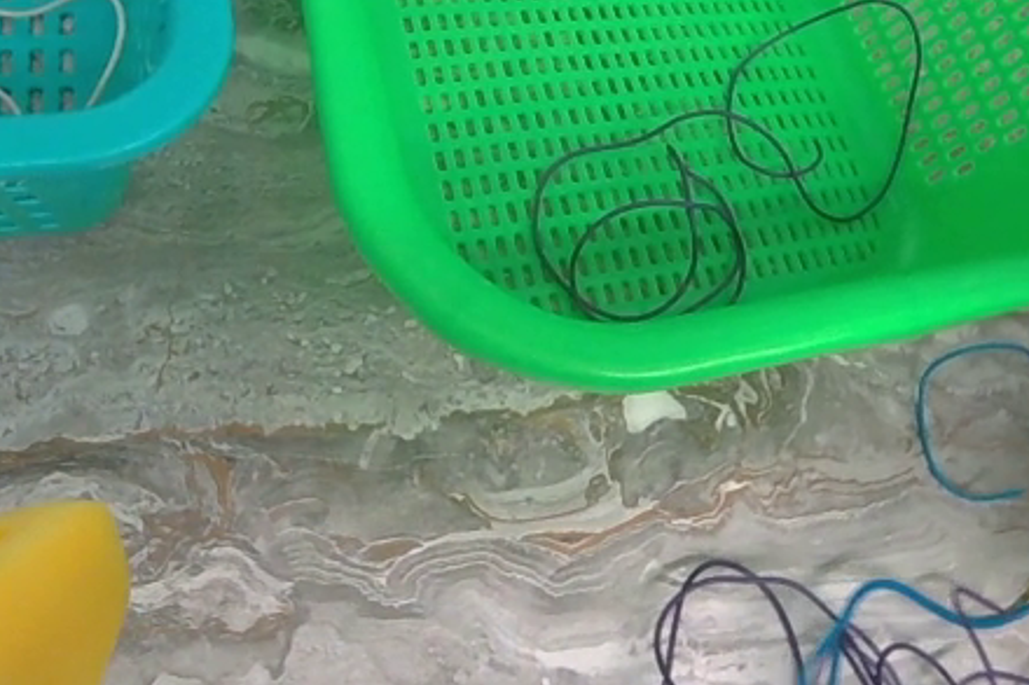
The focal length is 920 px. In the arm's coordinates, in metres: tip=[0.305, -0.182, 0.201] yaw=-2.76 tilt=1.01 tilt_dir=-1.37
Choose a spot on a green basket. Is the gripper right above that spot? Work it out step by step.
Green basket: at (789, 321)
Where the gripper would land: (392, 678)
Offset right in the picture: about 0.075 m
Offset up in the picture: about 0.072 m
Picture right, in the arm's axes = (cos(yaw), sin(yaw)) = (cos(-2.76), sin(-2.76)) = (-0.928, -0.372)
Picture up, in the arm's axes = (-sin(yaw), cos(yaw)) = (0.372, -0.928)
Move = offset right * picture right + offset up * picture up = 0.075 * (-0.928, -0.372) + 0.072 * (0.372, -0.928) = (-0.043, -0.095) m
Goal = tip + move = (0.305, -0.182) + (-0.043, -0.095) = (0.262, -0.277) m
Distance to move = sqrt((-0.043)^2 + (-0.095)^2) = 0.104 m
Lined up (within 0.02 m)? 0.104 >= 0.02, so no
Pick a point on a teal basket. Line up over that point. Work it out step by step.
Teal basket: at (29, 174)
Where the gripper would land: (392, 678)
Offset right in the picture: about -0.091 m
Offset up in the picture: about 0.081 m
Picture right, in the arm's axes = (cos(yaw), sin(yaw)) = (cos(-2.76), sin(-2.76)) = (-0.928, -0.372)
Picture up, in the arm's axes = (-sin(yaw), cos(yaw)) = (0.372, -0.928)
Move = offset right * picture right + offset up * picture up = -0.091 * (-0.928, -0.372) + 0.081 * (0.372, -0.928) = (0.115, -0.041) m
Goal = tip + move = (0.305, -0.182) + (0.115, -0.041) = (0.420, -0.223) m
Distance to move = sqrt(0.115^2 + (-0.041)^2) = 0.122 m
Lined up before the move (within 0.02 m)? 0.122 >= 0.02, so no
